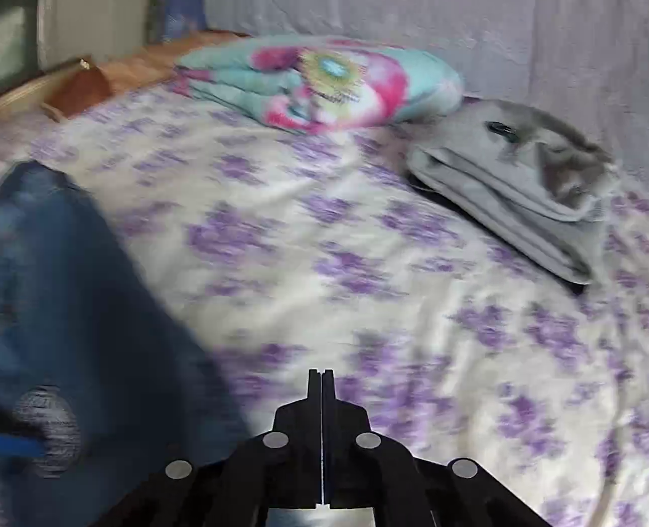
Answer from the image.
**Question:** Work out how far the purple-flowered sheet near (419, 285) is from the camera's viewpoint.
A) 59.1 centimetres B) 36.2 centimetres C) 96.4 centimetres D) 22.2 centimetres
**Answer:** D

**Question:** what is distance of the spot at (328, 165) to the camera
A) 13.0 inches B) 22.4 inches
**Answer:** A

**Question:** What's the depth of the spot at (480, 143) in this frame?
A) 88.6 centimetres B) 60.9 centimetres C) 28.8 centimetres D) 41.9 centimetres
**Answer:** C

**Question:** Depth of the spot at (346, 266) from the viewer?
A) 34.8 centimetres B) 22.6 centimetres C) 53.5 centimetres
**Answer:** B

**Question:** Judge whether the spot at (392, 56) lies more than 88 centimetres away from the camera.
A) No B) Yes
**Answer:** A

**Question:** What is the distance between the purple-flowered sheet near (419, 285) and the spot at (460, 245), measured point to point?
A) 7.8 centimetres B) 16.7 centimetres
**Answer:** A

